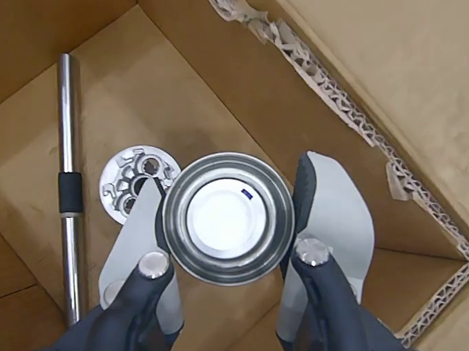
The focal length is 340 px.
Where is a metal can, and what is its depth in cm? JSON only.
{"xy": [226, 229], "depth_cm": 10.5}
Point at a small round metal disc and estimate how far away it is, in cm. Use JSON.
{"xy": [128, 176], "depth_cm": 23.4}
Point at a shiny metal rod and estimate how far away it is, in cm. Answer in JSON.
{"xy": [69, 188], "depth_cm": 26.4}
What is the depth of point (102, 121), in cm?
28.8
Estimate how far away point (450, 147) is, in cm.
14.5
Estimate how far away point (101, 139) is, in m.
0.29
